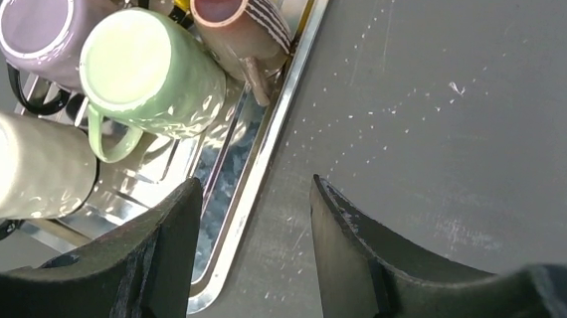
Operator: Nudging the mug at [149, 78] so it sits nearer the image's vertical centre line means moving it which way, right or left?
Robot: right
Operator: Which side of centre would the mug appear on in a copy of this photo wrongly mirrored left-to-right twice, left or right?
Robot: left
